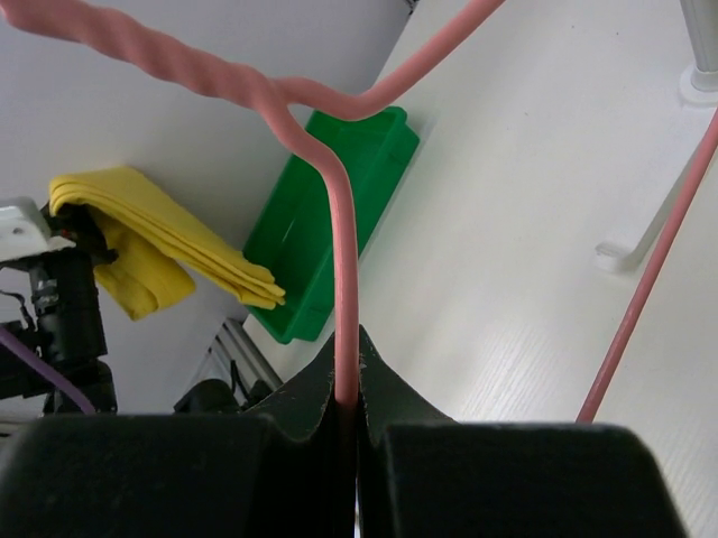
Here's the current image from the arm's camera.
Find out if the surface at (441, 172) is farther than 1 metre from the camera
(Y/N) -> N.
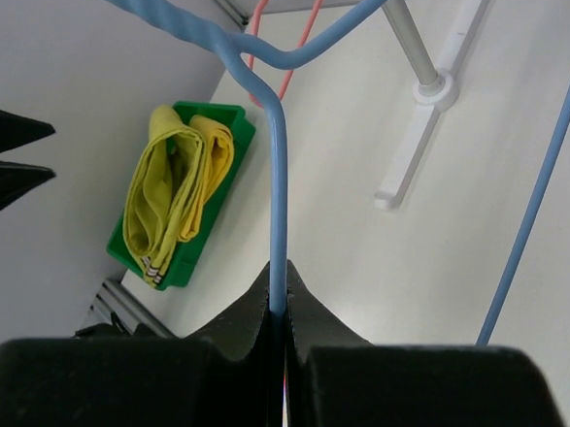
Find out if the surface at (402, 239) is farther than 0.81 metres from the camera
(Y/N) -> N.
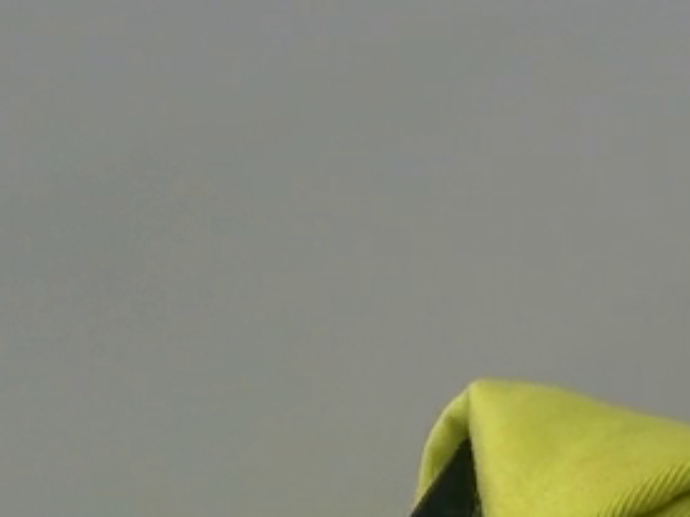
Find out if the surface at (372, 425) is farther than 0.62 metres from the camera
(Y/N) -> N.
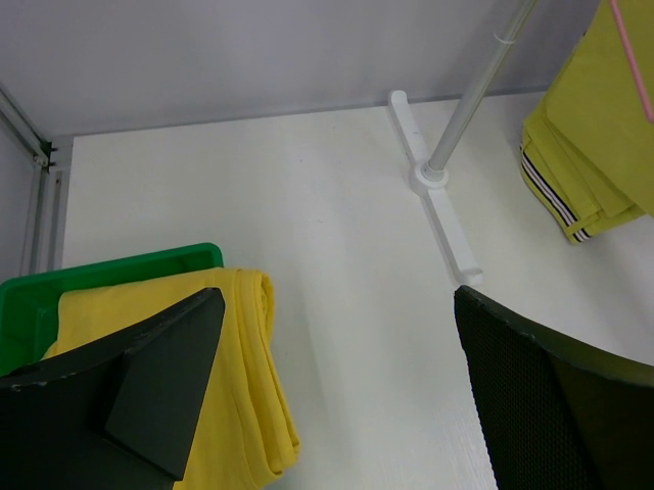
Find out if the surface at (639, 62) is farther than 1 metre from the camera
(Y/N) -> N.
